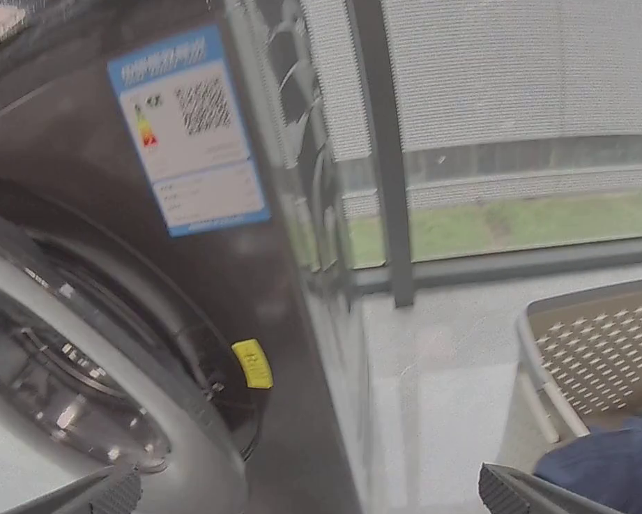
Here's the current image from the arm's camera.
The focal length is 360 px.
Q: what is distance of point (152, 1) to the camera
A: Somewhere near 14.6 centimeters.
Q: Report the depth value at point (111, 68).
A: It's 16.5 centimeters away.
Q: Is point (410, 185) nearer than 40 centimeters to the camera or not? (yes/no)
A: no
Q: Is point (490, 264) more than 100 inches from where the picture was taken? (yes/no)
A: no
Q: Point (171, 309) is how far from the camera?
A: 25.7 centimeters from the camera.
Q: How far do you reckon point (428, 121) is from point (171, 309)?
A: My estimate is 85.7 centimeters.
